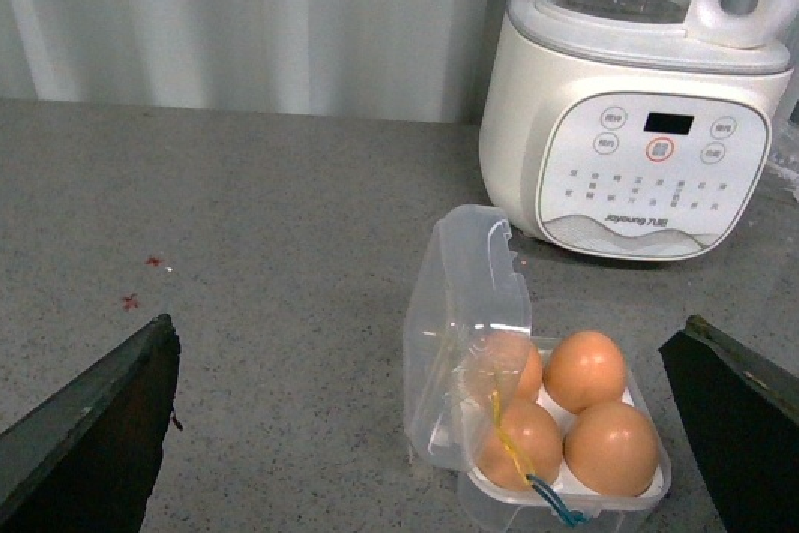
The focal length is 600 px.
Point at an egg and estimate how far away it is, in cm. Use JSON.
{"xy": [612, 451], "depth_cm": 27.4}
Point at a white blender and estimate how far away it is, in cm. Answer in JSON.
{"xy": [634, 90], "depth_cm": 39.4}
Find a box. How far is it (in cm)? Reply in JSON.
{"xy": [470, 296], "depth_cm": 24.0}
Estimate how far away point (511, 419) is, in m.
0.283
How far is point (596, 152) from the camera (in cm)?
41.9
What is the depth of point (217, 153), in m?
0.615
